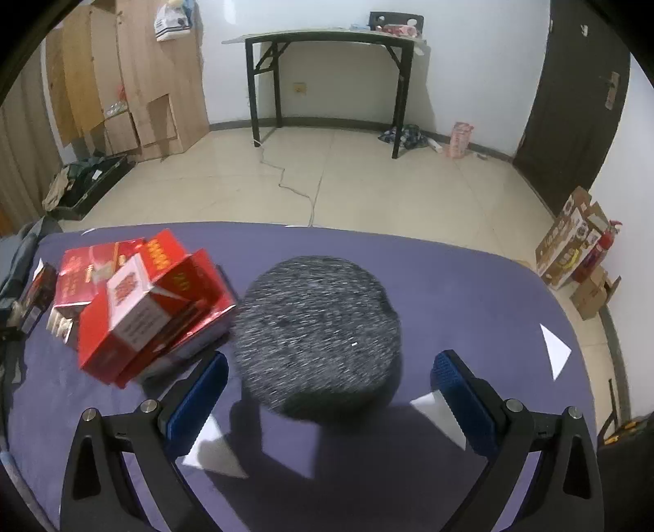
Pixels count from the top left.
Query: Compute the depth of point (347, 112) in camera coordinates. Tell me briefly.
Result: In camera coordinates, point (347, 112) has a depth of 148.0 cm.
Query: From the camera's point of view, which is nearer: point (197, 415) or point (407, 221)? Answer in a sentence.
Result: Of the two, point (197, 415) and point (407, 221), the one nearest the camera is point (197, 415).
Query: Estimate the camera's range to point (433, 486). Tell me briefly.
Result: Judging by eye, point (433, 486) is 10.3 cm from the camera.
Query: What depth would a depth sensor at the camera report for point (338, 75)? Answer in a sentence.
Result: Seen from the camera, point (338, 75) lies at a depth of 125.0 cm.
